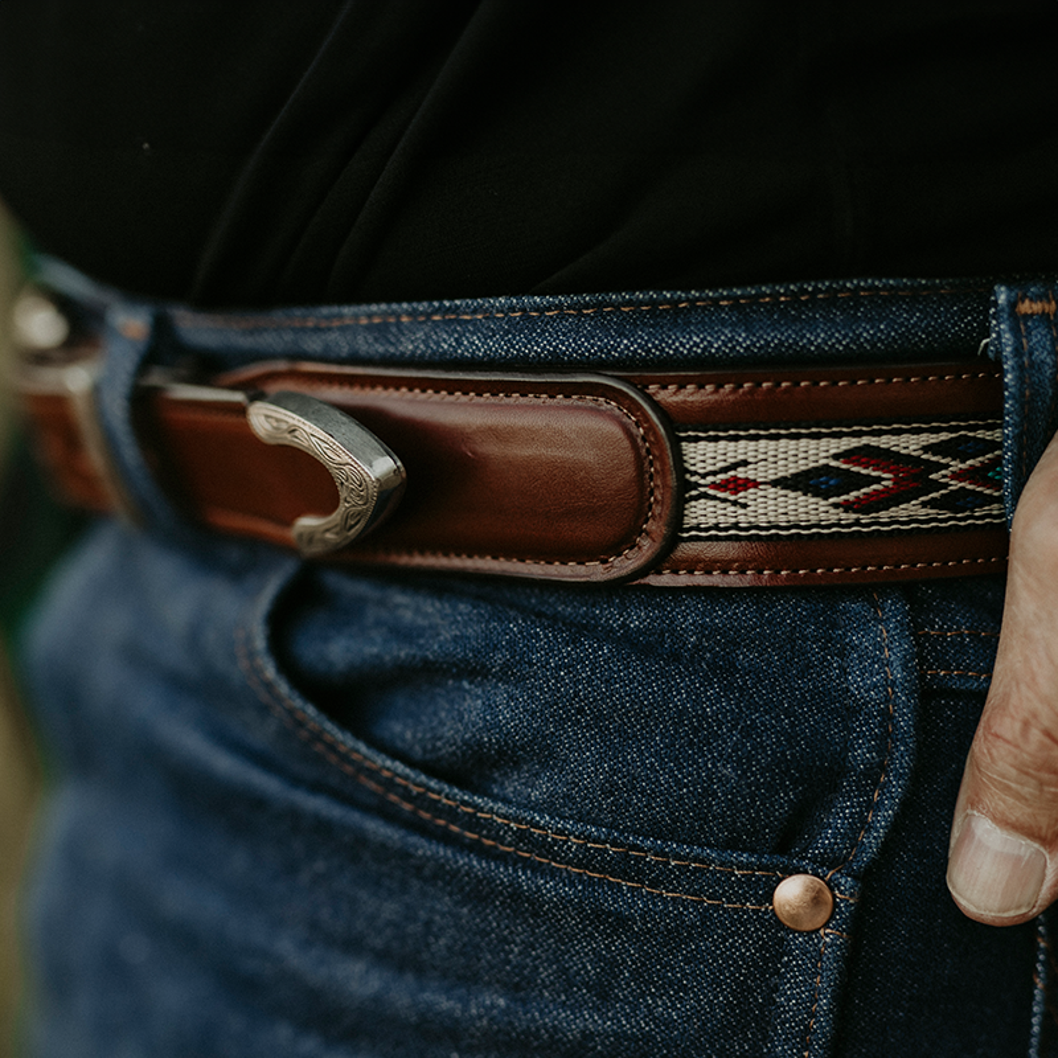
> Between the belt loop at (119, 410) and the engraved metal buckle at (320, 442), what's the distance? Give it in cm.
Approx. 7.4 cm
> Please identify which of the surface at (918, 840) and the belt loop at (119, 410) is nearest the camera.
The surface at (918, 840)
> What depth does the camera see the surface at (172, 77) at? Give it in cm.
Approx. 27.0 cm
